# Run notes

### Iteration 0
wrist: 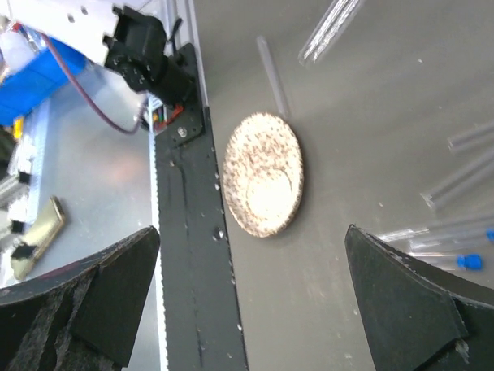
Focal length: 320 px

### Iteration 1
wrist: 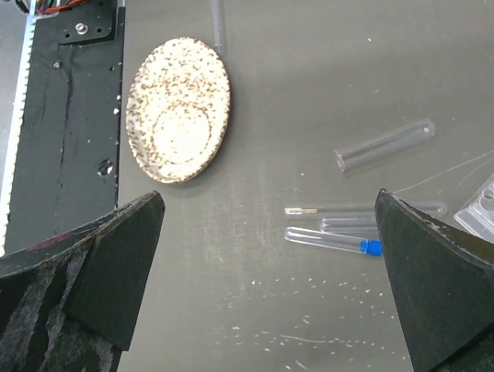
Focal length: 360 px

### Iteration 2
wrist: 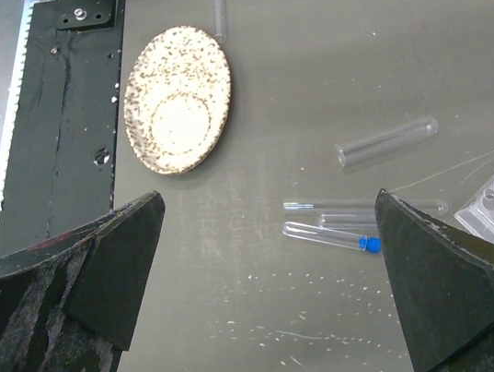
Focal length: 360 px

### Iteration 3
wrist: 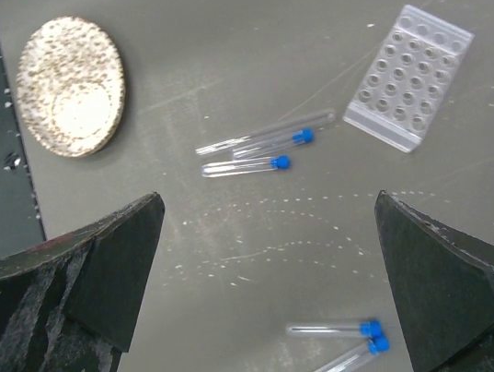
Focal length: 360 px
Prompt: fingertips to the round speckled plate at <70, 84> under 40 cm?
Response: Yes.

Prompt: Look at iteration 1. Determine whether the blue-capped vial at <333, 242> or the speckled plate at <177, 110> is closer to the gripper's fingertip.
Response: The blue-capped vial.

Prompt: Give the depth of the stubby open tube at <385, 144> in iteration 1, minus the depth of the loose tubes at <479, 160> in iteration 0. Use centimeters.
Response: 6.2 cm.

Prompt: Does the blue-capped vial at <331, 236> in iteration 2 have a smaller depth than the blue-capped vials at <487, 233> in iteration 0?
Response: No.

